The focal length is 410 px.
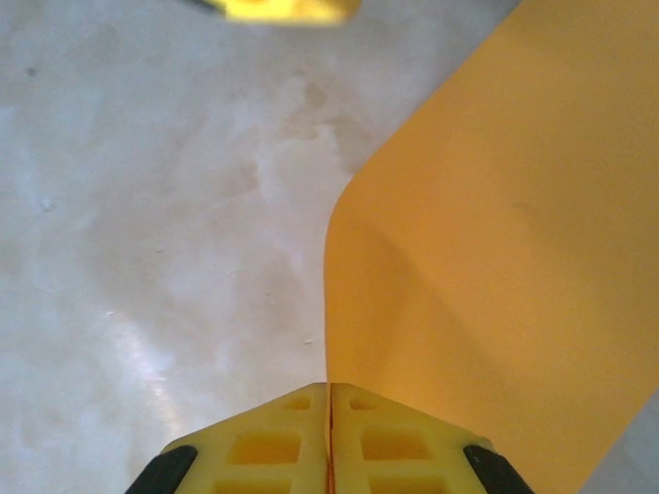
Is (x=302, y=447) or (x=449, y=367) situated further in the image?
(x=449, y=367)

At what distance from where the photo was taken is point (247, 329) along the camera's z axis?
0.410 ft

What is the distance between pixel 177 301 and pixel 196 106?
69 mm

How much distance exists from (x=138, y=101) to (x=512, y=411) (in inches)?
6.30

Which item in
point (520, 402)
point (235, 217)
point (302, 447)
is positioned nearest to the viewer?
point (302, 447)

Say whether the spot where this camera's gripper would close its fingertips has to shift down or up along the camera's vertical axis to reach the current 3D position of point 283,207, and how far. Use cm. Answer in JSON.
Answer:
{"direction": "up", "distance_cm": 5.0}

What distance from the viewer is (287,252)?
0.13 meters

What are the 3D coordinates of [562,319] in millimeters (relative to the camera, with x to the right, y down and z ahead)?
(65, 19, 113)

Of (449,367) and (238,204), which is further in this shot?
(238,204)

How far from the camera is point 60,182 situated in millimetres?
144

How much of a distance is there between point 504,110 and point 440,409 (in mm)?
93

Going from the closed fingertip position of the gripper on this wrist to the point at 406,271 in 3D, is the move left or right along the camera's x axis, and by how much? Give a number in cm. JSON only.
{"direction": "right", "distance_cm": 2.2}

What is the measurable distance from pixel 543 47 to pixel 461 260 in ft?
0.25

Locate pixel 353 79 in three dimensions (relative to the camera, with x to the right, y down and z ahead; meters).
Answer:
(0.008, -0.059, 0.140)

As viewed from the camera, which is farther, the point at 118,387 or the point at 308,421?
the point at 118,387

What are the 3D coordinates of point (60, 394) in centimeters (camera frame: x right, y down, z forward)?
(-8.5, 4.5, 12.7)

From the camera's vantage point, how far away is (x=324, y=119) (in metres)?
0.14

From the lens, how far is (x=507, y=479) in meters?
0.06

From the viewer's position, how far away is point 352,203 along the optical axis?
0.424 ft

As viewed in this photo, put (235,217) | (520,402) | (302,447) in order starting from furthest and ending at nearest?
(235,217)
(520,402)
(302,447)

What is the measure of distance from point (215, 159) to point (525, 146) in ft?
0.33

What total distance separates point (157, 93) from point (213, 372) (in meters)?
0.10

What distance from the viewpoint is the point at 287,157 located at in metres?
0.14

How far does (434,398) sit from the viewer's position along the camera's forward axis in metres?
0.11

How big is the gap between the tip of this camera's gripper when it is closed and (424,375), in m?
0.03

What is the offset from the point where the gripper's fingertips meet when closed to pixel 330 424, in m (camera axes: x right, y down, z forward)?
(-0.001, -0.005, -0.022)

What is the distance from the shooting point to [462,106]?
13.1cm
